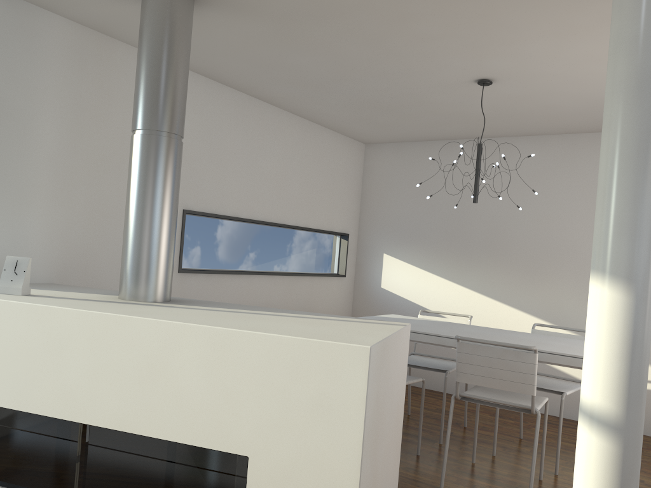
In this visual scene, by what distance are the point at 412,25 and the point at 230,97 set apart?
5.38ft

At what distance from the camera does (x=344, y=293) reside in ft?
17.3

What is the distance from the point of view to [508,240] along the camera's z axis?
4.62 metres

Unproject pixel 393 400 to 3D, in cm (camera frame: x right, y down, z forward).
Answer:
(25, 53, 210)

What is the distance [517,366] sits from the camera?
8.60ft

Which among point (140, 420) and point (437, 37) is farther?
point (437, 37)

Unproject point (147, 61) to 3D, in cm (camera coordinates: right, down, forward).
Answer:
(-74, -83, 236)

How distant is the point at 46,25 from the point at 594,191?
3789 mm

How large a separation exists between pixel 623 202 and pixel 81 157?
8.60 feet

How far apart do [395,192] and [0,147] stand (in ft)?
11.0

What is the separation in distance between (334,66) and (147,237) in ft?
5.21

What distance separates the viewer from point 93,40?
3.00m

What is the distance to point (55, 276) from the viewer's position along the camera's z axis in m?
2.92

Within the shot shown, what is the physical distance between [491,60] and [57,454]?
2.71 m

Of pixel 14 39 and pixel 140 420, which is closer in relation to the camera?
pixel 140 420

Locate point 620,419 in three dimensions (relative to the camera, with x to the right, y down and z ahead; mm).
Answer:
(712, 387, 1359)

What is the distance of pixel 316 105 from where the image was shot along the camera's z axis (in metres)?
4.15

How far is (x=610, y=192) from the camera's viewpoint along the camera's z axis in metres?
1.39

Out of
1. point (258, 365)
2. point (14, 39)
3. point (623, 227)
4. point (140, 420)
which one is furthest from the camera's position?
point (14, 39)

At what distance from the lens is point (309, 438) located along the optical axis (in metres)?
1.69

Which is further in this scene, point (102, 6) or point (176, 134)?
point (102, 6)

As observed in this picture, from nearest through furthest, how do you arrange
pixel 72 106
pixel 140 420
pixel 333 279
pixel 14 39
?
pixel 140 420, pixel 14 39, pixel 72 106, pixel 333 279

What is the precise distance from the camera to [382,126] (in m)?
4.63
